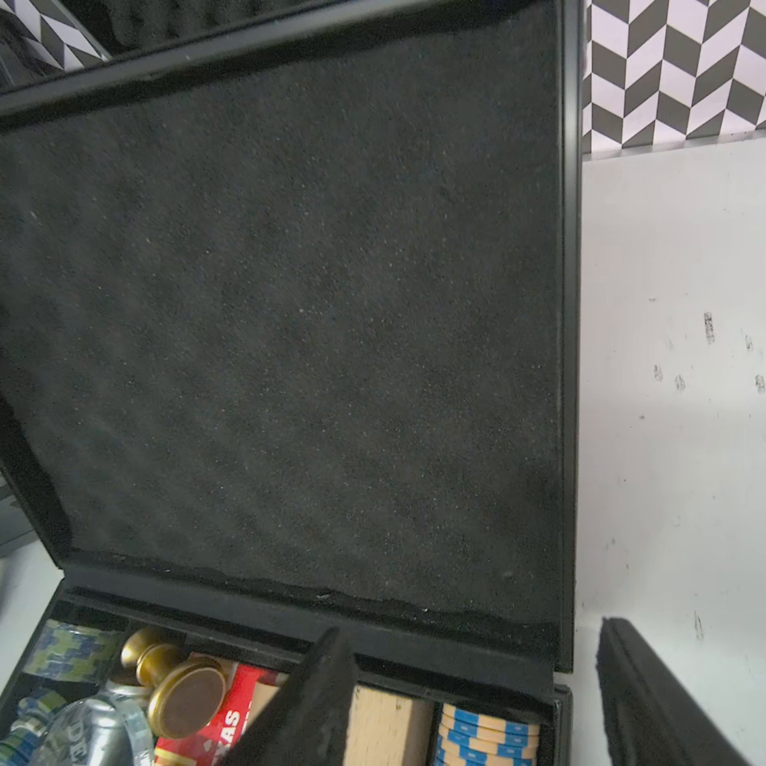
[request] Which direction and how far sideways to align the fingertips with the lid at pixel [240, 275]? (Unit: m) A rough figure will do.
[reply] It comes to 0.07 m left.
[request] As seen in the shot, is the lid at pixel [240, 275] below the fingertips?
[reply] No.
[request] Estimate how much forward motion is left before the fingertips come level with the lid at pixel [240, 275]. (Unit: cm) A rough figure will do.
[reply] Approximately 8 cm.
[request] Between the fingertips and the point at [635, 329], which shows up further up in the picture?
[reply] In the picture, the point at [635, 329] appears further up.
